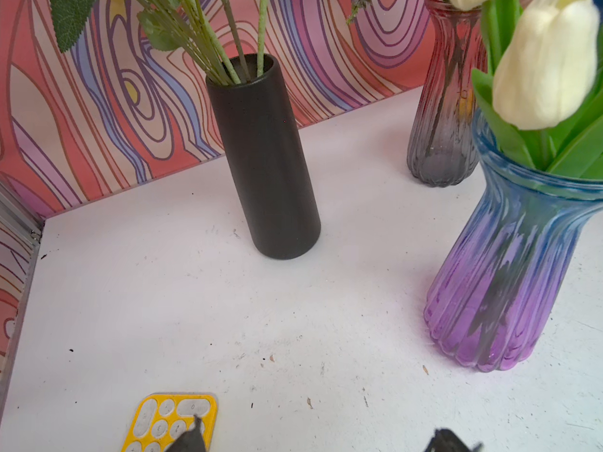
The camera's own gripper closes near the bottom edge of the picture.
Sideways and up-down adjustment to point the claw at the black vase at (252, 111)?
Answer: Left: 5.7 cm and up: 7.4 cm
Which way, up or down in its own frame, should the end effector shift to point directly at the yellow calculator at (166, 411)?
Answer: Down
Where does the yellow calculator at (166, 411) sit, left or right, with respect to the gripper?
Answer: Left
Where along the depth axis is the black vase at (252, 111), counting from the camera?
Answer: About 29.7 cm
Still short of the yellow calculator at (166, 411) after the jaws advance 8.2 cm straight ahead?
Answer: Yes
